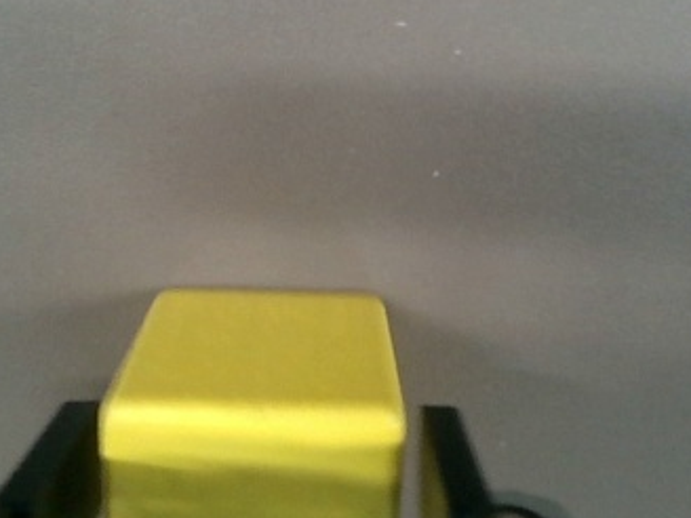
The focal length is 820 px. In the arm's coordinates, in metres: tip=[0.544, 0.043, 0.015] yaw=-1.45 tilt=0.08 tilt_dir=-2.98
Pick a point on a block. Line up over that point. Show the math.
Block: at (253, 487)
Where the gripper would land: (265, 447)
Error right in the picture ≈ 0.000 m
Error up in the picture ≈ 0.011 m (measured parallel to the ground, though from here the point appears below the landing spot)
Picture right, in the arm's axes = (cos(yaw), sin(yaw)) = (cos(-1.45), sin(-1.45)) = (0.121, -0.993)
Picture up, in the arm's axes = (-sin(yaw), cos(yaw)) = (0.993, 0.121)
Move = error right × picture right + error up × picture up = 0.000 × (0.121, -0.993) + 0.011 × (0.993, 0.121) = (0.011, 0.001) m
Target = tip + move = (0.544, 0.043) + (0.011, 0.001) = (0.555, 0.044) m
Distance to move = √(0.011² + 0.001²) = 0.011 m
Lined up before the move (within 0.02 m)? 0.011 < 0.02, so yes
